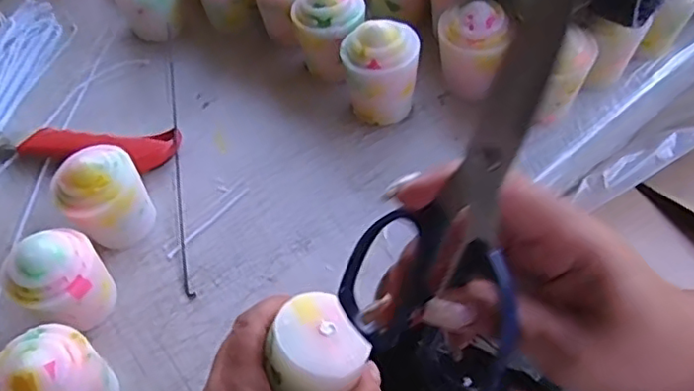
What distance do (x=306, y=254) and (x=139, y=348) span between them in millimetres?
128

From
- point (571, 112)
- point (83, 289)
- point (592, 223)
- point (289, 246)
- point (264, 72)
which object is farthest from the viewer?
point (264, 72)

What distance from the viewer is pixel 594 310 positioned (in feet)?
0.720

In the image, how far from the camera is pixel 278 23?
1.766ft

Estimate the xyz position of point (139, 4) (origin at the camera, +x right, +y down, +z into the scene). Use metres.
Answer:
(-0.177, -0.162, 0.533)

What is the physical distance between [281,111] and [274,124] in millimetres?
18

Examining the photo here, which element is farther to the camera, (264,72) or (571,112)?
(264,72)

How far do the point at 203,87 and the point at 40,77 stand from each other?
0.496 ft

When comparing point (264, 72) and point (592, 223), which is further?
point (264, 72)

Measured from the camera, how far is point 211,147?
0.485 meters

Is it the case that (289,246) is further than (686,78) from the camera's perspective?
No

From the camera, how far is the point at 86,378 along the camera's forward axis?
1.105ft

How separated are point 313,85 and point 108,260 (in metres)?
0.219

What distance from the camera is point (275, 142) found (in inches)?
19.32

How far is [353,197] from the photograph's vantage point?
0.459 m

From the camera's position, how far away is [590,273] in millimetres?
220

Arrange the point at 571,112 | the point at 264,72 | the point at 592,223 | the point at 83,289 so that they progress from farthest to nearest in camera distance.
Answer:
the point at 264,72
the point at 571,112
the point at 83,289
the point at 592,223

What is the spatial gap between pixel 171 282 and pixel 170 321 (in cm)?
2.9

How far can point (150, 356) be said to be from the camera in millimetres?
392

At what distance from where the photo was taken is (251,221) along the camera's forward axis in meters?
0.450

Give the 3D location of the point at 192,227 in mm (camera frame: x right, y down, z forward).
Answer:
(-113, 24, 446)

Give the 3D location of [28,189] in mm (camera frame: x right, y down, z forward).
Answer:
(-250, -4, 480)

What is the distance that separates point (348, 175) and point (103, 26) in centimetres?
29.6
